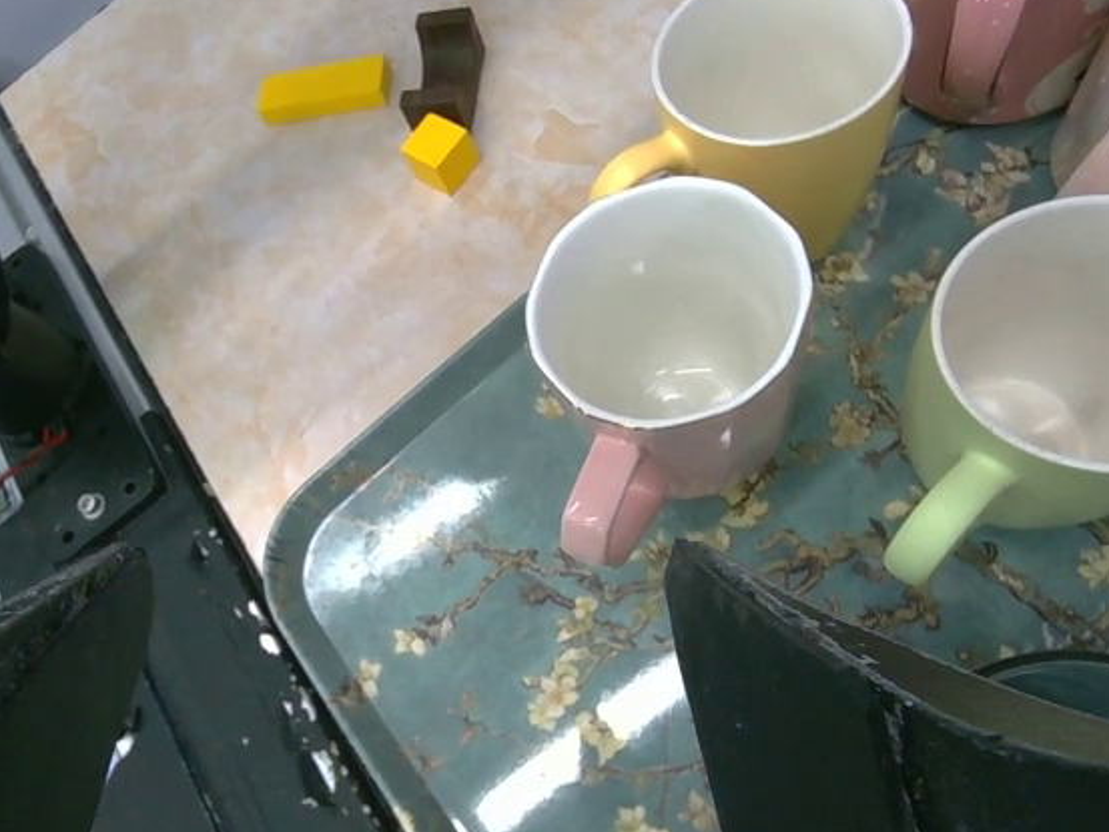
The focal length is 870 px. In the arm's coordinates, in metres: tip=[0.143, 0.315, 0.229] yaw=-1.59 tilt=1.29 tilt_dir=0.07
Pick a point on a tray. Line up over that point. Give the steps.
Tray: at (486, 650)
Where the gripper would land: (581, 703)
Error right in the image ≈ -0.037 m
Error up in the image ≈ 0.022 m
Image right, in the arm's axes = (cos(yaw), sin(yaw)) = (cos(-1.59), sin(-1.59)) = (-0.019, -1.000)
Image up, in the arm's axes = (-sin(yaw), cos(yaw)) = (1.000, -0.019)
Move = error right * image right + error up * image up = -0.037 * (-0.019, -1.000) + 0.022 * (1.000, -0.019) = (0.023, 0.037) m
Target = tip + move = (0.143, 0.315) + (0.023, 0.037) = (0.166, 0.352) m
Distance to move = sqrt(0.023^2 + 0.037^2) = 0.044 m
Lined up before moving (within 0.02 m)? 0.044 >= 0.02, so no
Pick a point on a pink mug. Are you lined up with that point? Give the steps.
Pink mug: at (1013, 13)
Where the gripper would land: (581, 703)
Error right in the image ≈ 0.161 m
Error up in the image ≈ 0.185 m
Image right, in the arm's axes = (cos(yaw), sin(yaw)) = (cos(-1.59), sin(-1.59)) = (-0.019, -1.000)
Image up, in the arm's axes = (-sin(yaw), cos(yaw)) = (1.000, -0.019)
Move = error right * image right + error up * image up = 0.161 * (-0.019, -1.000) + 0.185 * (1.000, -0.019) = (0.182, -0.165) m
Target = tip + move = (0.143, 0.315) + (0.182, -0.165) = (0.325, 0.150) m
Distance to move = sqrt(0.182^2 + (-0.165)^2) = 0.246 m
Lined up (within 0.02 m)? 0.246 >= 0.02, so no
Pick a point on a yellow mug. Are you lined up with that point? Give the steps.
Yellow mug: at (783, 45)
Where the gripper would land: (581, 703)
Error right in the image ≈ 0.103 m
Error up in the image ≈ 0.224 m
Image right, in the arm's axes = (cos(yaw), sin(yaw)) = (cos(-1.59), sin(-1.59)) = (-0.019, -1.000)
Image up, in the arm's axes = (-sin(yaw), cos(yaw)) = (1.000, -0.019)
Move = error right * image right + error up * image up = 0.103 * (-0.019, -1.000) + 0.224 * (1.000, -0.019) = (0.222, -0.107) m
Target = tip + move = (0.143, 0.315) + (0.222, -0.107) = (0.365, 0.208) m
Distance to move = sqrt(0.222^2 + (-0.107)^2) = 0.246 m
Lined up (within 0.02 m)? 0.246 >= 0.02, so no
